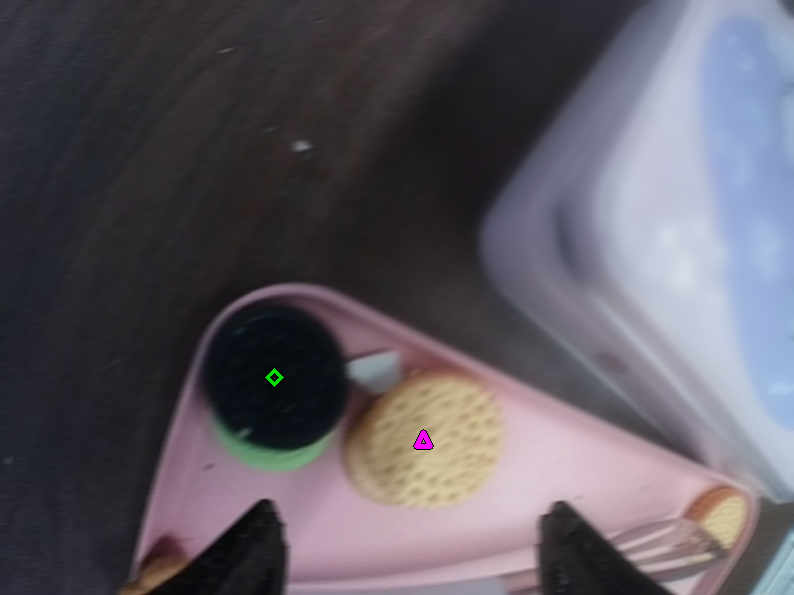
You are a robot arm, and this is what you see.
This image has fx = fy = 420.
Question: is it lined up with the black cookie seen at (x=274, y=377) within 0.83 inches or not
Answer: no

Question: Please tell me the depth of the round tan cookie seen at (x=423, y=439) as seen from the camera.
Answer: approximately 5.0 inches

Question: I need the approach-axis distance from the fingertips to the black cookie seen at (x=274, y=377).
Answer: approximately 1.4 inches

